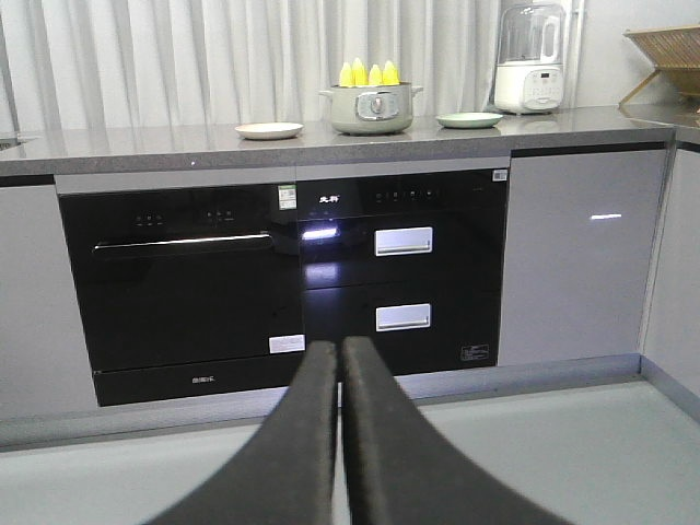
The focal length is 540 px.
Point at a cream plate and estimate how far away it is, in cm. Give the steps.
Location: (270, 130)
Edges: (236, 131), (301, 131)
Size in the image = 301 − 236 = 65 px
Physical size ≈ 18.2 cm
Depth = focal length × physical size ÷ size in the image = 540 × 18.2 ÷ 65 = 151.2 cm
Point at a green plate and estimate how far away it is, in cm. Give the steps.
Location: (469, 119)
Edges: (438, 120), (500, 120)
Size in the image = 500 − 438 = 62 px
Physical size ≈ 18.0 cm
Depth = focal length × physical size ÷ size in the image = 540 × 18.0 ÷ 62 = 156.8 cm
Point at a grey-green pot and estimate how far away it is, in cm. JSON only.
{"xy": [371, 107], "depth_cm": 148.1}
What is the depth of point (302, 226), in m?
1.469
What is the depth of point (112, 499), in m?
1.371
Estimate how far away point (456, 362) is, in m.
1.684
